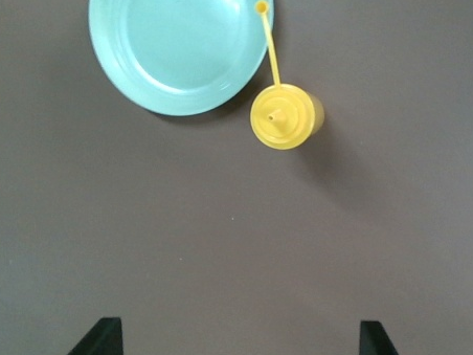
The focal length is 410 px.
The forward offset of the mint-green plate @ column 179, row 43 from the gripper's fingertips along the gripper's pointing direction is 29.4 cm.
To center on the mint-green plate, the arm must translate left.
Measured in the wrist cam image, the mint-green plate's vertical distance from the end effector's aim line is 17.6 cm up.
